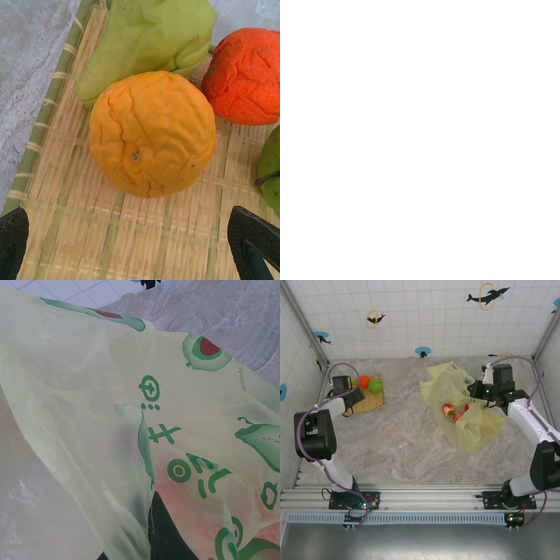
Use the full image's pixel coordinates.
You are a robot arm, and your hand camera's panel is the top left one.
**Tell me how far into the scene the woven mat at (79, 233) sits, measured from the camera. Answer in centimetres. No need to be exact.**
That's 13 centimetres.

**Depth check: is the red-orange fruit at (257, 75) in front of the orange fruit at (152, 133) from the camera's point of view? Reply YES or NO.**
NO

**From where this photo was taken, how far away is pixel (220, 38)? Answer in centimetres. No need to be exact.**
Roughly 21 centimetres from the viewpoint.

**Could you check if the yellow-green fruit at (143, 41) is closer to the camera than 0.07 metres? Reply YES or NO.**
NO

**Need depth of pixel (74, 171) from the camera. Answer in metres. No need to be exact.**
Roughly 0.14 metres.

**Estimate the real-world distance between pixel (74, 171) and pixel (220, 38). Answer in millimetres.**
That's roughly 170 millimetres.

